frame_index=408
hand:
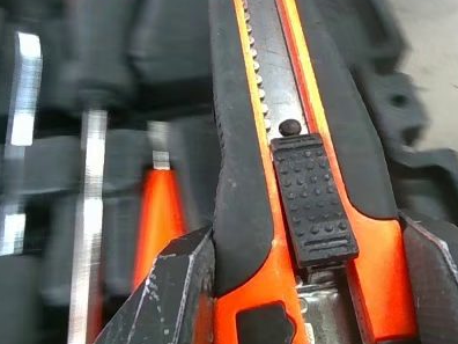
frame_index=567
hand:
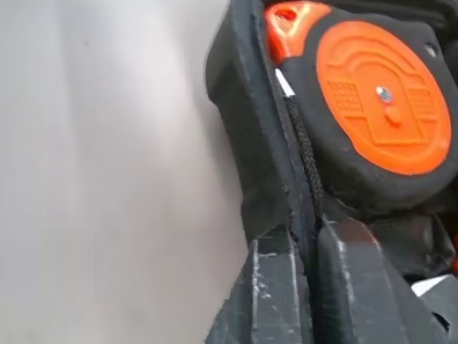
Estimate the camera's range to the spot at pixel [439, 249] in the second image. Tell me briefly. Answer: That's 103 mm.
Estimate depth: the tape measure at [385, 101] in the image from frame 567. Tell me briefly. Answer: The depth is 104 mm.
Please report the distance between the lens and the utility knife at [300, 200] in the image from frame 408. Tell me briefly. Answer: It's roughly 87 mm from the lens.
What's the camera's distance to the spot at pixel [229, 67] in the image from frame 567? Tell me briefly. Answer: About 103 mm from the camera.
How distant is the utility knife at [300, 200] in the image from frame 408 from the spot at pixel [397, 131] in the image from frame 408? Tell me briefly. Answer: 52 mm or so.
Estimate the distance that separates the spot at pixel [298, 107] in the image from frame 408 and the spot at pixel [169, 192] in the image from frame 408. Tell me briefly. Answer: 43 mm or so.
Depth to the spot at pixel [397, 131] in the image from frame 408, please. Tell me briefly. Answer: The spot at pixel [397, 131] in the image from frame 408 sits about 124 mm away.
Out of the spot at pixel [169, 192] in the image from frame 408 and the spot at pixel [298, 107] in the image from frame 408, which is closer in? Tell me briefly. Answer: The nearer one is the spot at pixel [298, 107] in the image from frame 408.
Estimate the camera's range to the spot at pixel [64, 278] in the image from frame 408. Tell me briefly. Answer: 114 mm or so.
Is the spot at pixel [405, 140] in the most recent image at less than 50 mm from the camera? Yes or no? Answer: No.
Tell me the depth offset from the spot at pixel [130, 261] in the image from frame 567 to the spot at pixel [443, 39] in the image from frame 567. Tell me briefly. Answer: My estimate is 24 mm.
